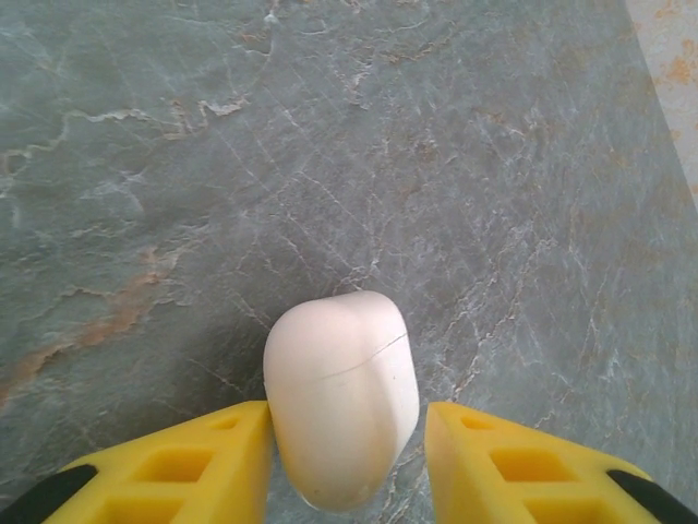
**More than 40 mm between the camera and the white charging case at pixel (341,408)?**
yes

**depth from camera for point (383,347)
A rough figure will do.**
Maybe 10 cm.

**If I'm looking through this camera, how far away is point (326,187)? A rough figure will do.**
It's roughly 14 cm from the lens.

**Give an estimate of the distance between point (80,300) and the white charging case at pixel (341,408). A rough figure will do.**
I'd say 6 cm.

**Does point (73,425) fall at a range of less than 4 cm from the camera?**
no

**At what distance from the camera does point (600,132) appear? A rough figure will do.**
Maybe 33 cm.

